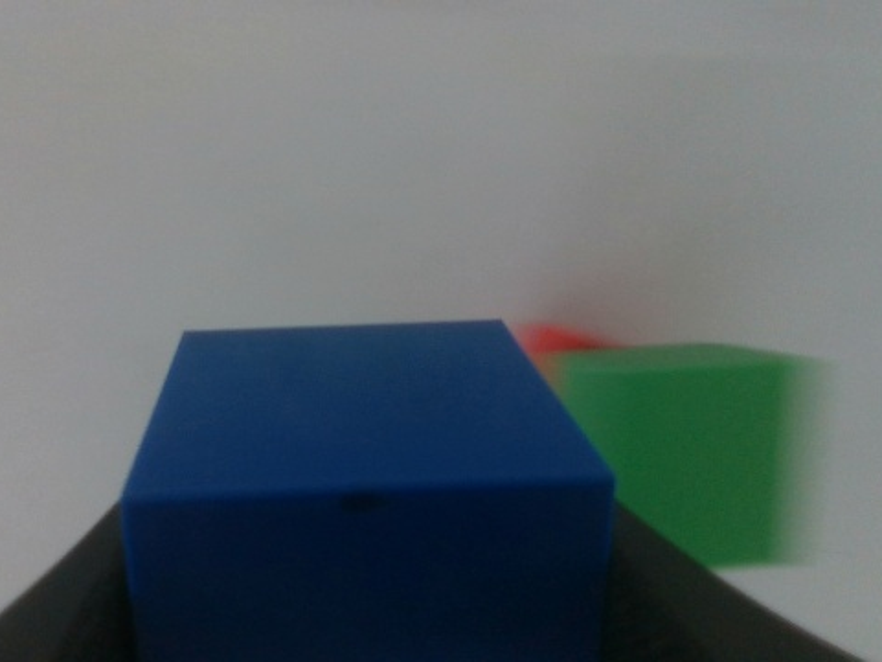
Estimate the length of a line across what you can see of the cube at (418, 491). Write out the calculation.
Actual size ~ 5.5 cm
Endpoints: (124, 491), (612, 491)
Size in pixels = 612 - 124 = 488 px
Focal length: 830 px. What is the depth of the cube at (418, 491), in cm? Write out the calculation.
Distance = focal length * actual size / size in pixels = 830 * 5.5 / 488 = 9.4 cm
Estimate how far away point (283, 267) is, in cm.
28.8
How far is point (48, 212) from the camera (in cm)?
28.3
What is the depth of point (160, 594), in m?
0.094
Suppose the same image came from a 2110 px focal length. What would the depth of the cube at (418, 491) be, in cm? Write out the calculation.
Distance = focal length * actual size / size in pixels = 2110 * 5.5 / 488 = 23.8 cm
